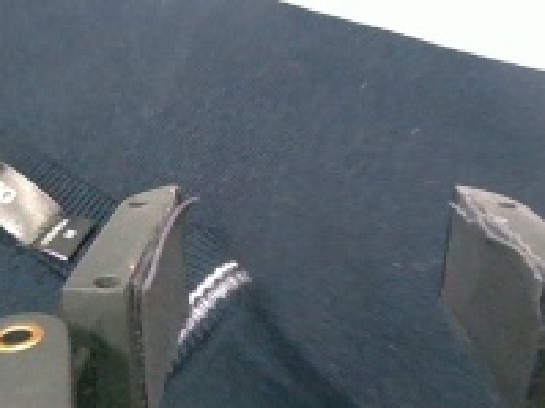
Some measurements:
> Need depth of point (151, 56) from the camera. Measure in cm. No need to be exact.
22 centimetres
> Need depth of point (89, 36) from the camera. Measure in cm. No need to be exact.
24 centimetres
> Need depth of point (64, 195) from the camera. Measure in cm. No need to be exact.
19 centimetres
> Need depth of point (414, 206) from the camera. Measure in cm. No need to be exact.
18 centimetres
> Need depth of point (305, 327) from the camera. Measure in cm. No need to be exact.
16 centimetres
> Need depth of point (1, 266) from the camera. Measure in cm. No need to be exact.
17 centimetres
